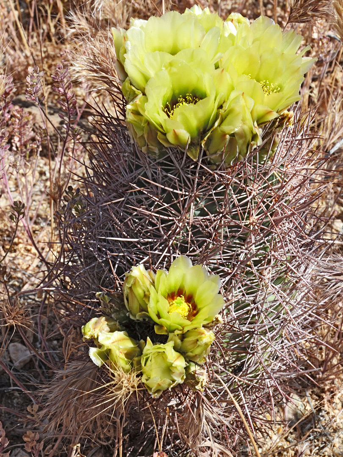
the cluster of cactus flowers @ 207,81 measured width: 129 mm
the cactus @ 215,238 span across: 181 mm
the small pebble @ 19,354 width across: 19 mm
